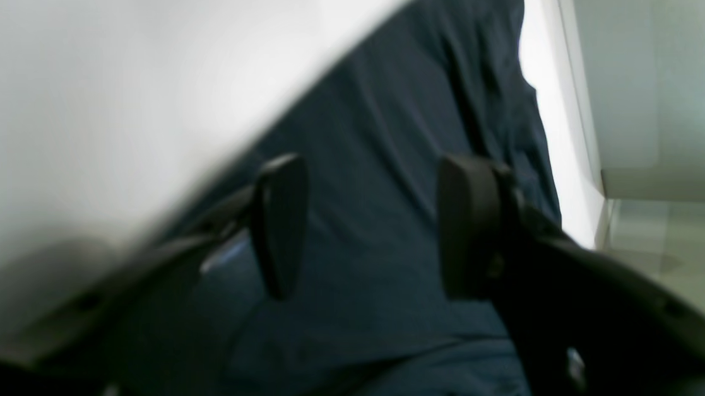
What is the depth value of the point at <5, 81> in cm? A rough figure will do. 13
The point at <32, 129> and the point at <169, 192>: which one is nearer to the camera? point at <32, 129>
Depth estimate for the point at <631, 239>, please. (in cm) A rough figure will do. 80
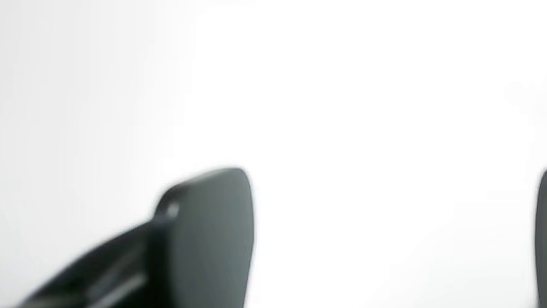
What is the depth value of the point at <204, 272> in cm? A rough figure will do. 9
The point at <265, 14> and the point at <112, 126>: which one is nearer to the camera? point at <112, 126>
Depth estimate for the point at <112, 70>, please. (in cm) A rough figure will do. 38
